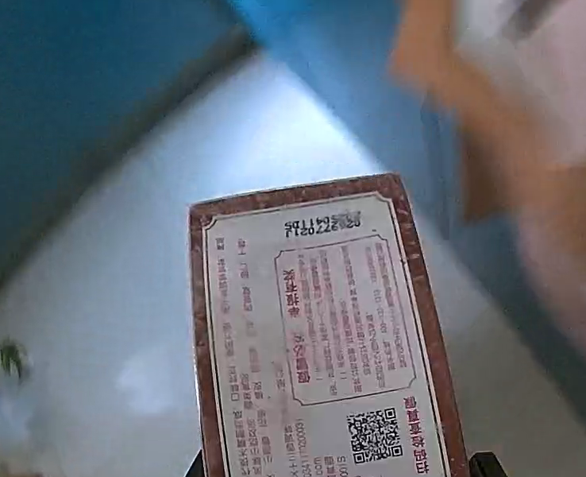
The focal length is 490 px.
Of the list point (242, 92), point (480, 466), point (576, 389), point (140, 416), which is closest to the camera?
point (480, 466)

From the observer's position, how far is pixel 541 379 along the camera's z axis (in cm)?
69.2

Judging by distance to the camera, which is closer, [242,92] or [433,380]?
[433,380]

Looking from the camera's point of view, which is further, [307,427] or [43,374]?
[43,374]

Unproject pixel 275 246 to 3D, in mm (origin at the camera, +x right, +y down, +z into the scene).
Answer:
(-4, 2, 118)

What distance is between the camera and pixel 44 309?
1075 mm

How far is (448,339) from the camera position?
2.495 feet

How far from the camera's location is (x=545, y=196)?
0.21 m

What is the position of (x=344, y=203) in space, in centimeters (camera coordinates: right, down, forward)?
(1.2, -0.9, 12.1)

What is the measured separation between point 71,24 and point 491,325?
2.967ft

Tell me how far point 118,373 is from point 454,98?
0.90 m

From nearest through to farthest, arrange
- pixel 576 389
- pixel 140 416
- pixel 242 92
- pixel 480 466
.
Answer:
pixel 480 466 < pixel 576 389 < pixel 140 416 < pixel 242 92

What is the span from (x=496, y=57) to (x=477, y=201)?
157 millimetres

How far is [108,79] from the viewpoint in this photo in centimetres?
94.1

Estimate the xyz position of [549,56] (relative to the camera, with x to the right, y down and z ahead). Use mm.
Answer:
(84, -67, 147)

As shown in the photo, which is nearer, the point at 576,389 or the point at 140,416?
the point at 576,389

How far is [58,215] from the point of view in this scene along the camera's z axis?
1.14 meters

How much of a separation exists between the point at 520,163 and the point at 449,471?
169 millimetres

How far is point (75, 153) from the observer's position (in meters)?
1.04

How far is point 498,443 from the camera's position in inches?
26.87

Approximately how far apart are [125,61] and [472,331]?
2.744 ft

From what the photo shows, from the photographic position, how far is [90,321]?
1.01 m

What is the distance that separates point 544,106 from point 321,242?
0.12 meters
